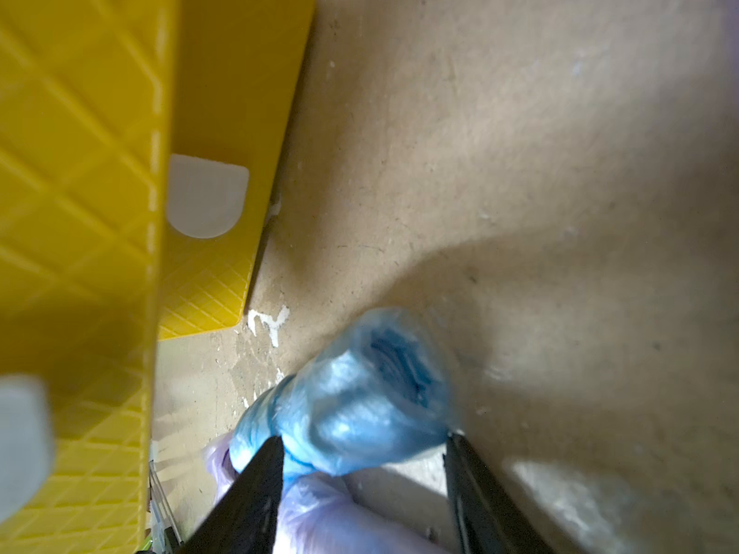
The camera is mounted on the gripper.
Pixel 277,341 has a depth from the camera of 7 in.
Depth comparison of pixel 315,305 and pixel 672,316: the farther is pixel 315,305.
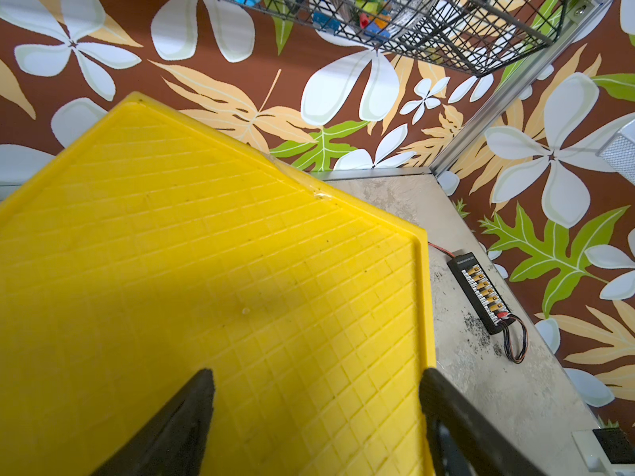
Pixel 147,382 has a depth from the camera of 4 in.
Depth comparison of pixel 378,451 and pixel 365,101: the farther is pixel 365,101.
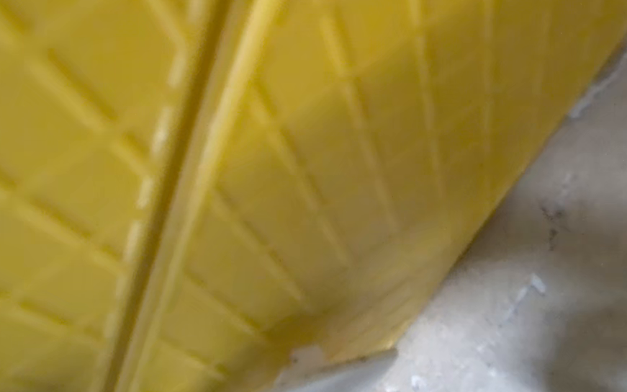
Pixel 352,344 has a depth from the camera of 4 in.
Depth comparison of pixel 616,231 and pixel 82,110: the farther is pixel 616,231.
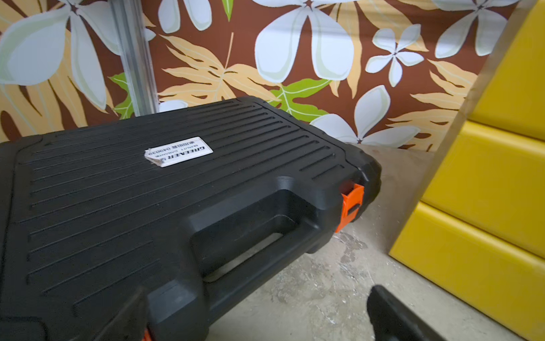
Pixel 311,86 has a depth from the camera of 18 in.
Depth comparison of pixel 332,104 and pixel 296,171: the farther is pixel 332,104.
